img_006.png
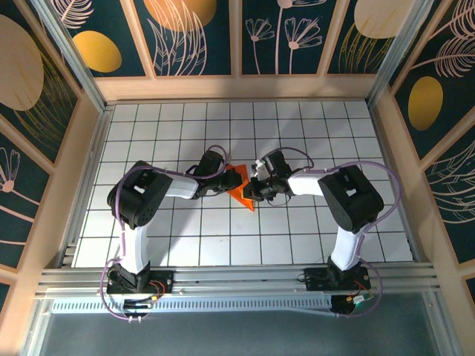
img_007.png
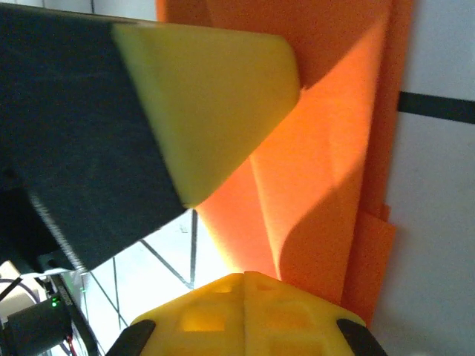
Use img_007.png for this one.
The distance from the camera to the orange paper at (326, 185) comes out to 7.6cm.
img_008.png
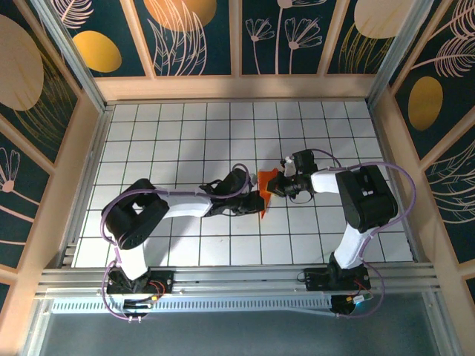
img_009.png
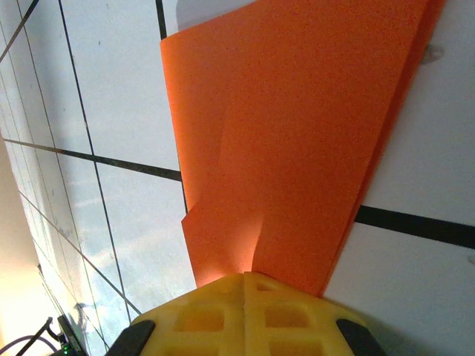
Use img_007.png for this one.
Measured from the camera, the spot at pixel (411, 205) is 6.4cm away.
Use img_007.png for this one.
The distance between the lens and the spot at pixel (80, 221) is 5.6cm.
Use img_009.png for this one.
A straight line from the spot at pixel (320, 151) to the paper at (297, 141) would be 0.6cm long.
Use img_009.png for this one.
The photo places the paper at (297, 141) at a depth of 6.5cm.
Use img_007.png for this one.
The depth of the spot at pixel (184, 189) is 5.8cm.
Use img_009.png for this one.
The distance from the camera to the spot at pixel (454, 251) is 5.0cm.
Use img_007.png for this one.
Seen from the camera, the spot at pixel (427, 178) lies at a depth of 6.0cm.
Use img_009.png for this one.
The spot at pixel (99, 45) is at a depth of 13.3cm.
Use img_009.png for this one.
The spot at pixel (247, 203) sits 8.3cm from the camera.
